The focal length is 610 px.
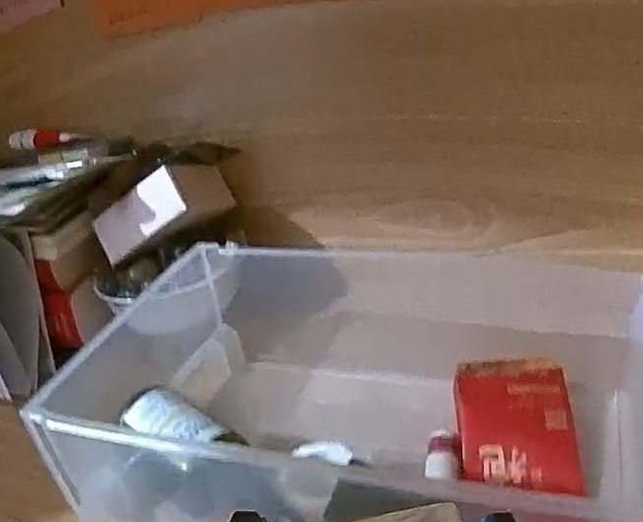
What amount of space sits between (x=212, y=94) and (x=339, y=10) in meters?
0.108

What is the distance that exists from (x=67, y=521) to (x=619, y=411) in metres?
0.299

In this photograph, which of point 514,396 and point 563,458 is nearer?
point 563,458

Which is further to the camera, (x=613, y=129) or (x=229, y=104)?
(x=229, y=104)

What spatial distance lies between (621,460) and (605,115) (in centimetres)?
20.6

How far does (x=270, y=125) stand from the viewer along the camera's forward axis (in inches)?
16.36

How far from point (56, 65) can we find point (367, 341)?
0.332 m

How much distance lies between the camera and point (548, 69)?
1.116 ft

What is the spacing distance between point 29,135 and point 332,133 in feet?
0.843

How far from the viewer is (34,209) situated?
1.166ft

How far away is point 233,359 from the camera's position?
0.379m

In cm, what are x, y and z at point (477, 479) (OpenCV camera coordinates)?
(6.9, 9.6, 25.2)

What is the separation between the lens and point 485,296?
312 mm

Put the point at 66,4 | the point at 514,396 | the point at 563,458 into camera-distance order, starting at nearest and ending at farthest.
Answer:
the point at 563,458 < the point at 514,396 < the point at 66,4

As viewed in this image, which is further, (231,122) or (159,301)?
(231,122)

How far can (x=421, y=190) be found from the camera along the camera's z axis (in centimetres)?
40.2

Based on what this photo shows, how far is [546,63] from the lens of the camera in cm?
33.9

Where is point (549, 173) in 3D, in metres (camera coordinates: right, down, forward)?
(0.142, -0.060, 0.367)

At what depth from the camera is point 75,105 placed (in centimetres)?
45.5

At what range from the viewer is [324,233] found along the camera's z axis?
1.433 feet

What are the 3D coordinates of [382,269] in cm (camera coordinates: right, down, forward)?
(3.3, 0.5, 32.6)

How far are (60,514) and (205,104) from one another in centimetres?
28.6

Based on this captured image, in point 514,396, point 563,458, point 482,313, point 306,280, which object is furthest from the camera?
point 306,280
